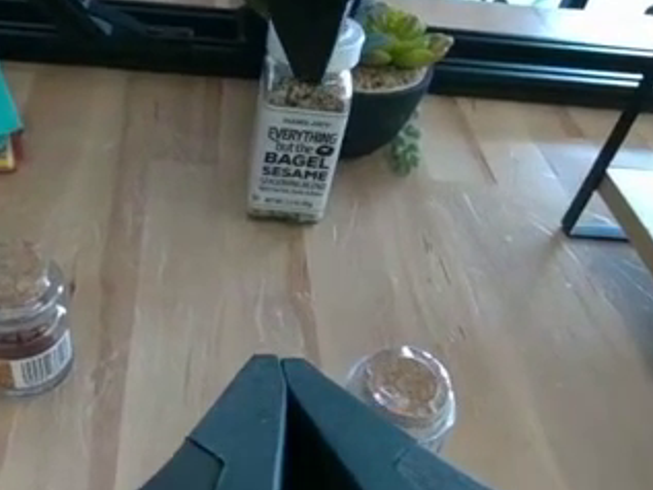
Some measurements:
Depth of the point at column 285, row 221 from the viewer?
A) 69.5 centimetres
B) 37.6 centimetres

B

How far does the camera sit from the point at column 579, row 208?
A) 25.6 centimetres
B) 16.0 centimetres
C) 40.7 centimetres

C

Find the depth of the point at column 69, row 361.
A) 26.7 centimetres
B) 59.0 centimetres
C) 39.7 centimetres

A

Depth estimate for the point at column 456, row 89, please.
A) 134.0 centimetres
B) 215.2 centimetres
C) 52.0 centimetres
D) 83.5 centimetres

C

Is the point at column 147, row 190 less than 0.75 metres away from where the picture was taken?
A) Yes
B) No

A

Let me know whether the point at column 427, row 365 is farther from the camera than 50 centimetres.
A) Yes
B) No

B

